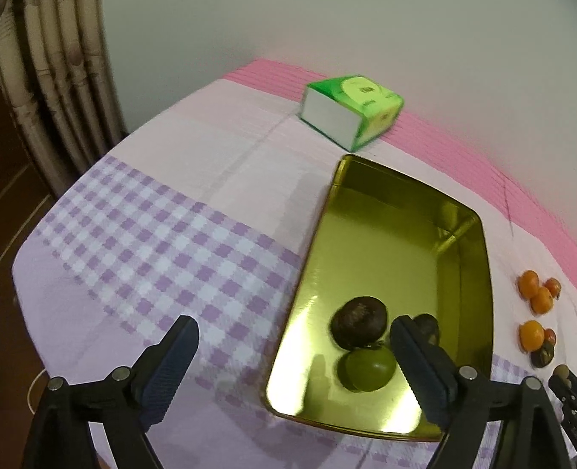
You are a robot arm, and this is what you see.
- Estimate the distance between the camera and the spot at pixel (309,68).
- 46 centimetres
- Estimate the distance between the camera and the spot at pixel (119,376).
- 6 centimetres
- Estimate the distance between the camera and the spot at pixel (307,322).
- 20 centimetres
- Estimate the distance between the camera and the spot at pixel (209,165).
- 28 centimetres
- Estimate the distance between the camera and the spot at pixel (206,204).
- 25 centimetres
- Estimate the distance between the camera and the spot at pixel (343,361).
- 19 centimetres
